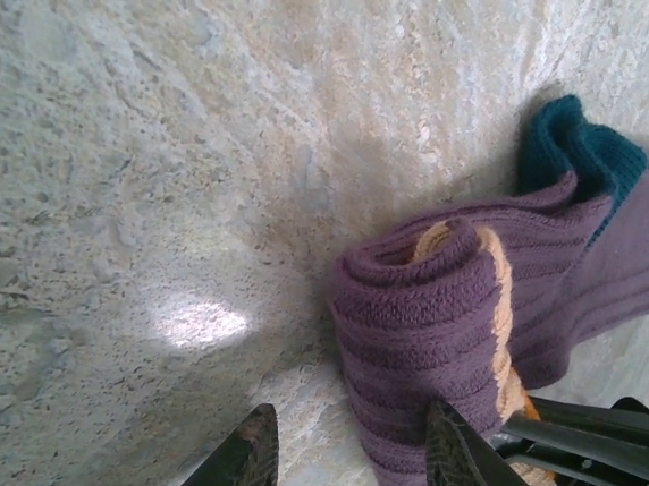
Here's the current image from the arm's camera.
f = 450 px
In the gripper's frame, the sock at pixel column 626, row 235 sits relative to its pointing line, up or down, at 0.1 cm up.
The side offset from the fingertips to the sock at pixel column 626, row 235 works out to 11.8 cm to the right.
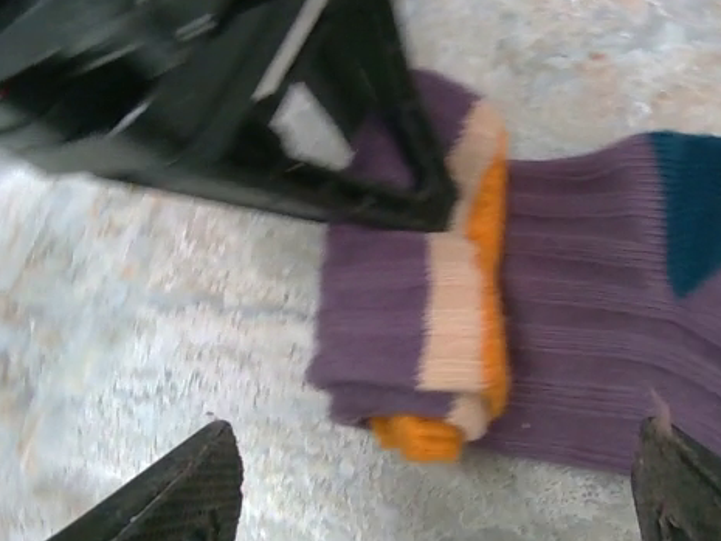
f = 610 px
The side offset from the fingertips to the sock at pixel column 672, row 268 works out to 5.7 cm to the right.
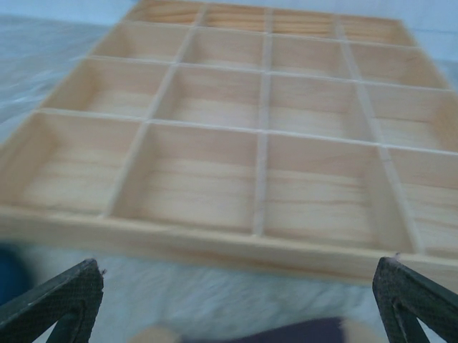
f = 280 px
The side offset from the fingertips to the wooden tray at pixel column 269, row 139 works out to 3.1 cm to the right.
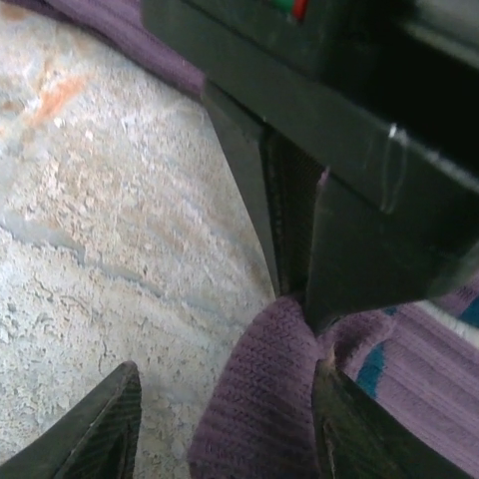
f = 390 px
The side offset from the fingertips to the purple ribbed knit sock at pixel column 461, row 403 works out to 8.2 cm to the right.
